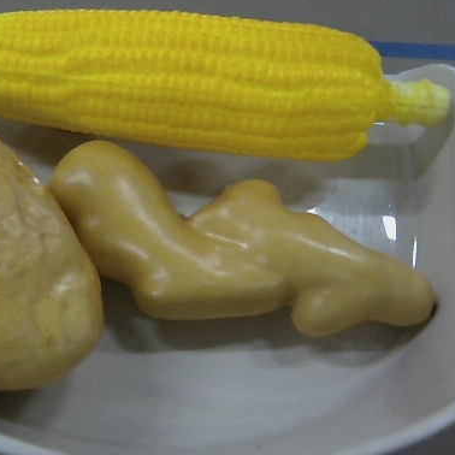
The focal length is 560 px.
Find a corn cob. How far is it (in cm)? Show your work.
Location: (166, 78)
Endpoints: (161, 143), (173, 12)
Span in the image = √((173 − 161)² + (143 − 12)²) = 132 px
True span ≈ 4.5 cm
Depth = focal length × true span ÷ span in the image = 560 × 4.5 ÷ 132 = 19.1 cm
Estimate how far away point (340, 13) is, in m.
0.28
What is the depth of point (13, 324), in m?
0.14
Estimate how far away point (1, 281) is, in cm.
14.0
